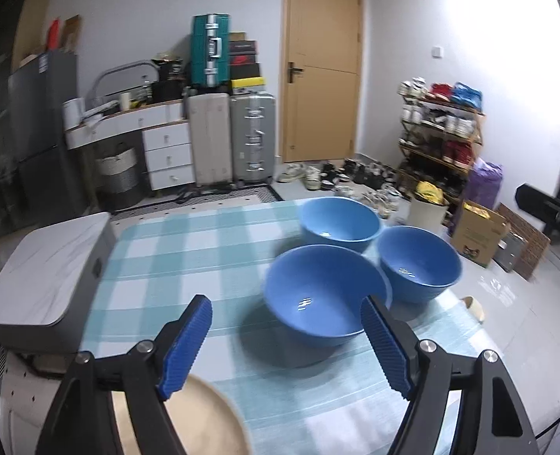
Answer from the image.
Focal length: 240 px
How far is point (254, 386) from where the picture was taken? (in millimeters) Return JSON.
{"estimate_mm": 256}
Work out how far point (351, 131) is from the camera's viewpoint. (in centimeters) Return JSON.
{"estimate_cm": 249.9}
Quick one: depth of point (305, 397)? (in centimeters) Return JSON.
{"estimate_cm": 24.4}
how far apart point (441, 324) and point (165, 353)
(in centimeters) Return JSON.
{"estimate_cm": 42.4}
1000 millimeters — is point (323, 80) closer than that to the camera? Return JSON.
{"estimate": false}
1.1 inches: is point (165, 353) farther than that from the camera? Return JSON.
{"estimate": true}
